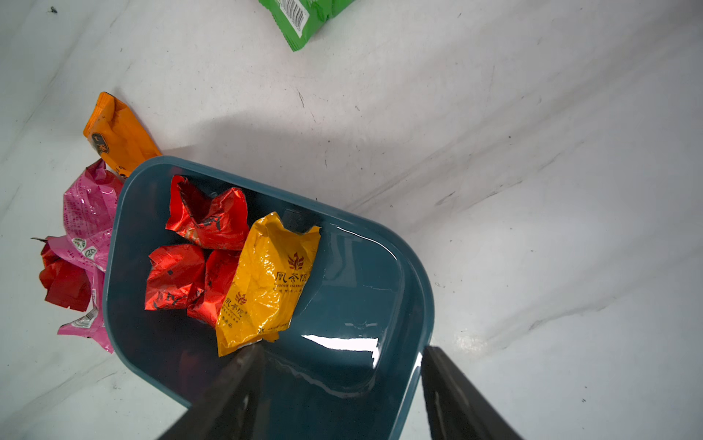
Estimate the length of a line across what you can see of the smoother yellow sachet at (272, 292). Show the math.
Physical size ≈ 5.1 cm
Endpoints: (234, 278), (297, 301)
Size in the image = √((297 - 234)² + (301 - 278)²) = 67 px
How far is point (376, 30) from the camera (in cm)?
19.8
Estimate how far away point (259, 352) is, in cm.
9.4
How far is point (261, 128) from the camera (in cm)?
22.6
